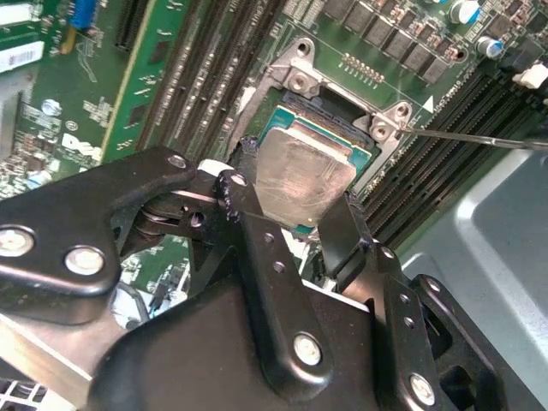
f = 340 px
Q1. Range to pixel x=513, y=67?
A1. Estimated at 134 mm.

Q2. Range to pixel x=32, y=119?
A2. Estimated at 168 mm.

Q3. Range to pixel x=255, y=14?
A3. Estimated at 139 mm.

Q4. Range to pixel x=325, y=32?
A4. Estimated at 144 mm.

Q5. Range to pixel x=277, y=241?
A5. Estimated at 86 mm.

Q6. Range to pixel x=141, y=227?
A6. Estimated at 96 mm.

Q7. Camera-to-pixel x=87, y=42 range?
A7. Roughly 148 mm.

